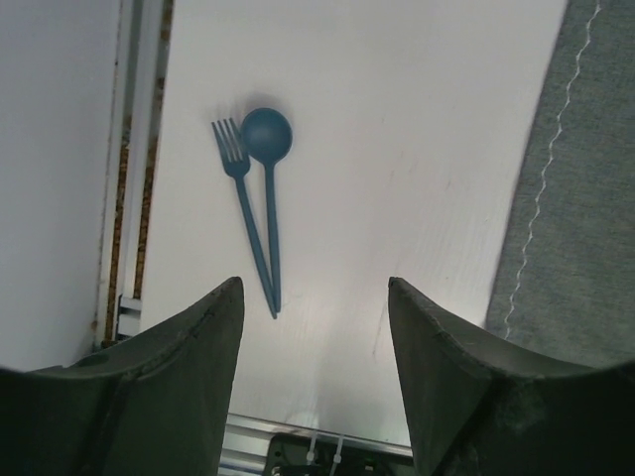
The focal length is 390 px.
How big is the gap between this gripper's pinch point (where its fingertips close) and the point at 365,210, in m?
0.20

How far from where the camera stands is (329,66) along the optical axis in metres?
0.31

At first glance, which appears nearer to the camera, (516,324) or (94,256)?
(516,324)

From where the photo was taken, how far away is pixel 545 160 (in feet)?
1.05

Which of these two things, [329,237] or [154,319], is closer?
[329,237]

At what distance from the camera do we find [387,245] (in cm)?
34.4

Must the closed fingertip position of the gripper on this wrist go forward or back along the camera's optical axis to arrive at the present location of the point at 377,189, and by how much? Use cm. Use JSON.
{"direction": "forward", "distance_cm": 18.3}

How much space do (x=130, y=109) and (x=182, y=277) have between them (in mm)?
168

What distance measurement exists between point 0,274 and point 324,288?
25.2 cm

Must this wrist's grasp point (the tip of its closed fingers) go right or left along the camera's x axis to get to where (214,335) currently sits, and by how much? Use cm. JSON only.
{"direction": "left", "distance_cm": 2.7}

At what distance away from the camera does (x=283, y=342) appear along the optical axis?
37.0cm

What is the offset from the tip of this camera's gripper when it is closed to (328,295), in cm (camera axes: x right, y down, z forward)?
(1.0, 3.3, 20.8)

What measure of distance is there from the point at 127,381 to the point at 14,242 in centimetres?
30.6

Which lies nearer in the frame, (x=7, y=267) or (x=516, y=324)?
(x=7, y=267)

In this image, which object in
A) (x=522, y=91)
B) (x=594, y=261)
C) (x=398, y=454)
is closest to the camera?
(x=522, y=91)

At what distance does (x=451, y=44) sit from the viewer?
30.5 cm

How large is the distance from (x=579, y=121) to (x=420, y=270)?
0.18 meters

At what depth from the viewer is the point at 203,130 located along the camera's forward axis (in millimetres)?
326

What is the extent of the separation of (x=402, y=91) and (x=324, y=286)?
0.590 feet

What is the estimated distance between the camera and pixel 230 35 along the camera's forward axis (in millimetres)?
308

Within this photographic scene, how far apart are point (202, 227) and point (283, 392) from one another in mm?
180

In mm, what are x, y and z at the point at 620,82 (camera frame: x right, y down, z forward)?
(241, -125, 307)

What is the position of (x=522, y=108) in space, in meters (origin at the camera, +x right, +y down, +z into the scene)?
(0.166, -0.107, 0.314)

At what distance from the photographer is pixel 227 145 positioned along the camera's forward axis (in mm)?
321

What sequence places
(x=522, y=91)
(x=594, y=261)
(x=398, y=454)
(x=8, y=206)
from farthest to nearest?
(x=398, y=454) → (x=594, y=261) → (x=522, y=91) → (x=8, y=206)

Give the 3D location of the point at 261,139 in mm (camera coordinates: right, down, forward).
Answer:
(-47, -80, 309)

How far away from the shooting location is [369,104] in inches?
12.48
